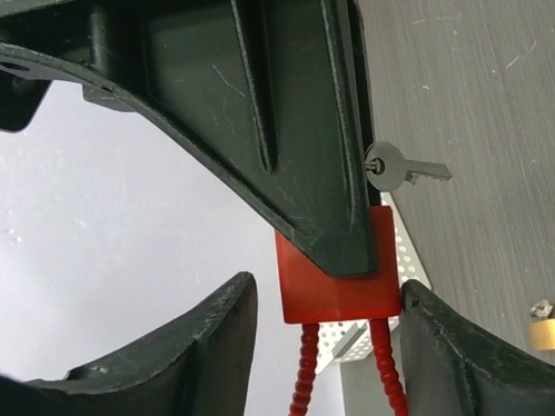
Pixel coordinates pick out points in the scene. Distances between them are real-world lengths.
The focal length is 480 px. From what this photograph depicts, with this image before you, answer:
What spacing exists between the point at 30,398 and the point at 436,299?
0.094 meters

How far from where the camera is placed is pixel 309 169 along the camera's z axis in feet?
0.395

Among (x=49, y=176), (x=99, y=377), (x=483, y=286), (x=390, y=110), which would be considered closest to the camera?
(x=99, y=377)

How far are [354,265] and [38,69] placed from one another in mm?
101

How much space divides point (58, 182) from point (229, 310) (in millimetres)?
689

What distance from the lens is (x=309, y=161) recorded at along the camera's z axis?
12.0 centimetres

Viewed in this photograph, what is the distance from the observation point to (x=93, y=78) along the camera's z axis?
0.128 metres

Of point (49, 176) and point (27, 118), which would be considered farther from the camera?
point (49, 176)

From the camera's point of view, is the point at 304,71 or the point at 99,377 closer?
the point at 99,377

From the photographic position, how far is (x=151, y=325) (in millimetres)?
705

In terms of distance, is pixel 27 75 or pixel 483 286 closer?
pixel 27 75

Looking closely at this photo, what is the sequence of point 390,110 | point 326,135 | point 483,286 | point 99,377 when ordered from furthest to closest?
1. point 390,110
2. point 483,286
3. point 326,135
4. point 99,377

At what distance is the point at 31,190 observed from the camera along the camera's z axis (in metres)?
0.712

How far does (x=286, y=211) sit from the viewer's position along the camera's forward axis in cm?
12.2

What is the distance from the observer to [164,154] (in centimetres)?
80.1

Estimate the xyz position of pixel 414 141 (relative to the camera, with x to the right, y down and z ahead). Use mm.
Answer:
(175, -84, 602)

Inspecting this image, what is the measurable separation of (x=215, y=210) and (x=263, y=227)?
0.277 ft

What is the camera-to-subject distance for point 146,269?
2.393 ft

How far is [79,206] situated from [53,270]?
99 mm

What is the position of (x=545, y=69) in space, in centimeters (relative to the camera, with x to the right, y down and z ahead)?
(24.6, -12.8, 42.1)

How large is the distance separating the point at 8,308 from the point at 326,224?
655 millimetres

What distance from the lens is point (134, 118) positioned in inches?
31.62

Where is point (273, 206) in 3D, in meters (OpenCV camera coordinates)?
(-0.001, 0.000, 0.123)
